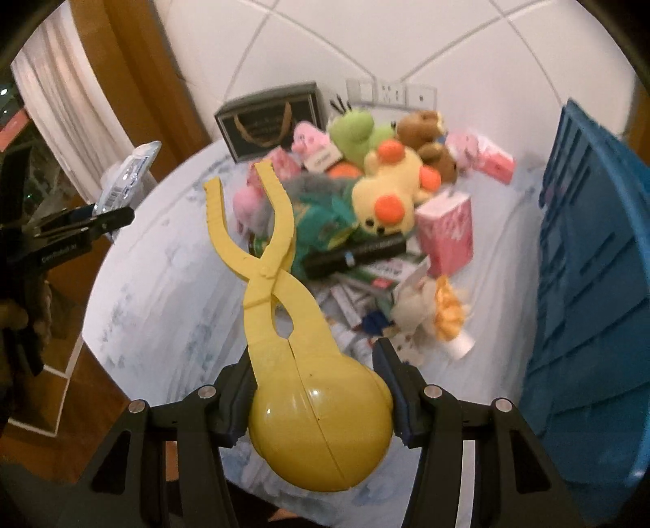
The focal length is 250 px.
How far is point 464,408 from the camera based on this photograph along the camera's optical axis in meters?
0.07

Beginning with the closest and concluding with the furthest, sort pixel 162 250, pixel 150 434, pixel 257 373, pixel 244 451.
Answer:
pixel 150 434
pixel 257 373
pixel 244 451
pixel 162 250

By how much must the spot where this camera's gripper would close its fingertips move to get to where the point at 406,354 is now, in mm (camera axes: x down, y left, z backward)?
(69, -98, -165)

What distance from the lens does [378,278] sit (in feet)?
0.96

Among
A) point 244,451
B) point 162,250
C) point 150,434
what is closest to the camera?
point 150,434

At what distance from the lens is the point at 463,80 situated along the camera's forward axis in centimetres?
40.2

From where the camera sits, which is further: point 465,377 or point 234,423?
point 465,377

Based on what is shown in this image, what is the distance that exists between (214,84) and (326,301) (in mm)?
799

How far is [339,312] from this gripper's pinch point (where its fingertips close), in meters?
0.21

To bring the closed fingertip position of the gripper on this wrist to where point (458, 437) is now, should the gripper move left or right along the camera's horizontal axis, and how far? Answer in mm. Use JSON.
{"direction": "right", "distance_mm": 35}

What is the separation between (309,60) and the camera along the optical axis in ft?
1.60

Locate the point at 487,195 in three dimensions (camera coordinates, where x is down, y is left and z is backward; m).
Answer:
(-0.162, -0.339, -0.438)

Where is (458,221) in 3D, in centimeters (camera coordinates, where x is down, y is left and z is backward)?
(-6.5, -16.8, -29.1)

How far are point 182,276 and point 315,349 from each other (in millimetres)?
426

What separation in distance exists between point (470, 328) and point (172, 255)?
553 mm

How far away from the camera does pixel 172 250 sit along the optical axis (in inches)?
17.81

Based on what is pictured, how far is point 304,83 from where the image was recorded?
0.54 meters

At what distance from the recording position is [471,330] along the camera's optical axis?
1.020 ft

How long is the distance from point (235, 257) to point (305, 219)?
0.21 metres

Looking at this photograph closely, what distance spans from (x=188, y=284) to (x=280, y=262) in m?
0.38

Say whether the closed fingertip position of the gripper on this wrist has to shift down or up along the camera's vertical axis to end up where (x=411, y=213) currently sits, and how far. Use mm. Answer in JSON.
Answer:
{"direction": "up", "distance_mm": 112}

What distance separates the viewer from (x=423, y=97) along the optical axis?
474 mm

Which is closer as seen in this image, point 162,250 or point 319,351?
point 319,351

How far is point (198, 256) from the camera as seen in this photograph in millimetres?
454

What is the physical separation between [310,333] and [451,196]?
28.9cm

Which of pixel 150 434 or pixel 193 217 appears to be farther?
pixel 193 217

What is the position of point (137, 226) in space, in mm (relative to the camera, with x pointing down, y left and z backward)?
(-108, 465, -468)
